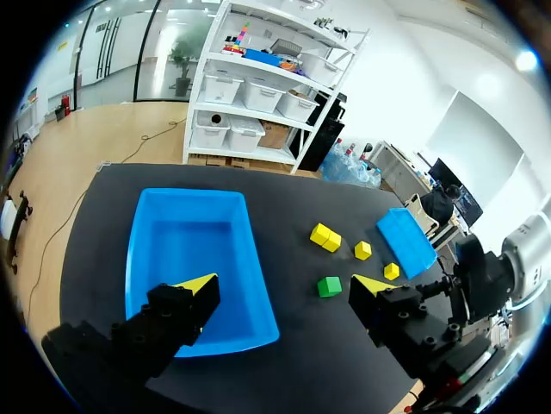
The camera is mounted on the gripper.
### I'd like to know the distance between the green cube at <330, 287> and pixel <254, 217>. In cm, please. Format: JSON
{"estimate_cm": 19.9}

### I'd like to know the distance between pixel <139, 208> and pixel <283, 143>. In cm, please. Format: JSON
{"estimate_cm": 174.0}

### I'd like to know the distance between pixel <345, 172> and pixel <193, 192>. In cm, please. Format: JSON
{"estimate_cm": 185.5}

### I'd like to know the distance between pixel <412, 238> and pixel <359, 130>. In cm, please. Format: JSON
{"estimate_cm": 208.9}

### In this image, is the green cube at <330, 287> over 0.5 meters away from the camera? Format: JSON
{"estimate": false}

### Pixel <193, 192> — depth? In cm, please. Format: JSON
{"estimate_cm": 25.3}

